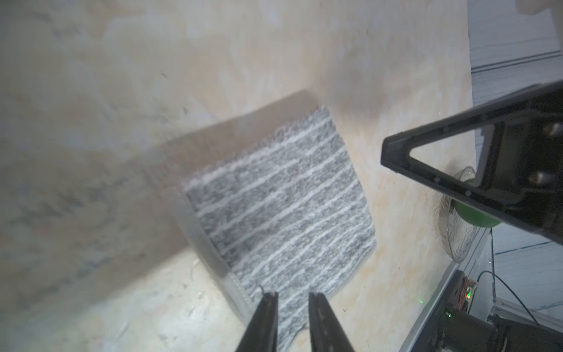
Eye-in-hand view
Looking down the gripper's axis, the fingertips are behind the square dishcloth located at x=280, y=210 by 4 cm.
